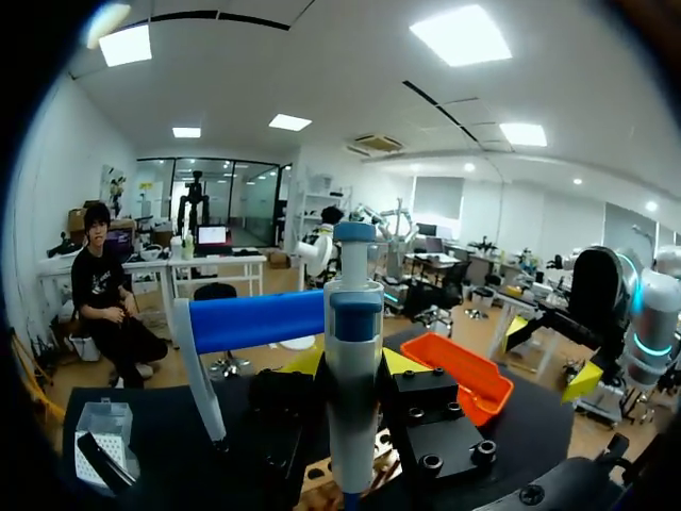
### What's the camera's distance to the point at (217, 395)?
Around 0.37 m

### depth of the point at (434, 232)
Around 5.50 m

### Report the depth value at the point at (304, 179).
Around 4.58 m

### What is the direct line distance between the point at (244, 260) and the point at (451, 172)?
Around 4.97 m

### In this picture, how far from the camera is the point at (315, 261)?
Around 1.72 m

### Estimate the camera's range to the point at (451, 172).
Around 4.68 m

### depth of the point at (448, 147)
Around 3.38 m

